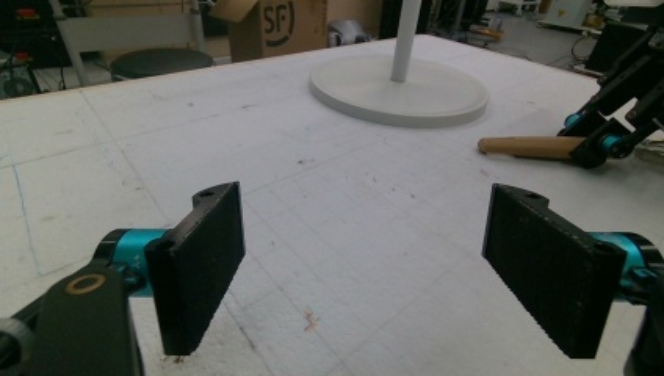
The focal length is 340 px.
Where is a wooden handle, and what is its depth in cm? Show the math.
Position in the image: (552, 148)
Edges: (478, 148), (575, 148)
Size in pixels = 575 - 478 = 97 px
True size ≈ 7.9 cm
Depth = focal length × true size / size in pixels = 340 × 7.9 / 97 = 27.7 cm
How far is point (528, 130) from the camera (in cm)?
35.3
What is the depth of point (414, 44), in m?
0.651
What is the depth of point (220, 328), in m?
0.152
